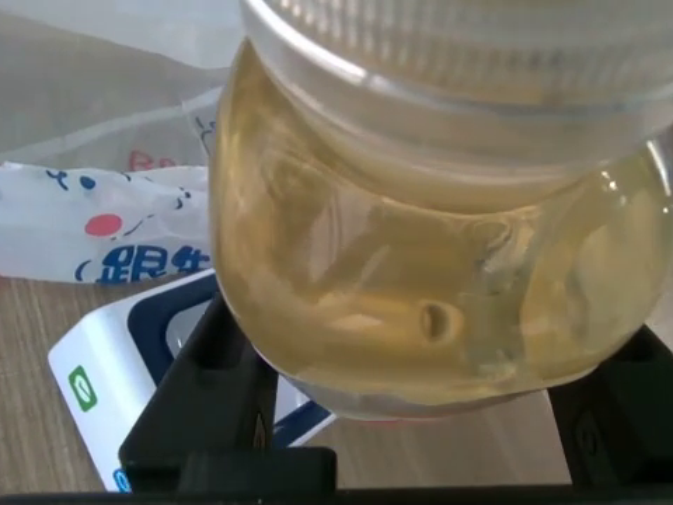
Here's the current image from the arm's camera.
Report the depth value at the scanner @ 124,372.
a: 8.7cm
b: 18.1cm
b: 18.1cm
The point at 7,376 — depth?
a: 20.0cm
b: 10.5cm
a: 20.0cm
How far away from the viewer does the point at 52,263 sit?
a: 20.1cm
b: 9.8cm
a: 20.1cm
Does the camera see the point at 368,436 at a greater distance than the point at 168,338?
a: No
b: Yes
b: Yes
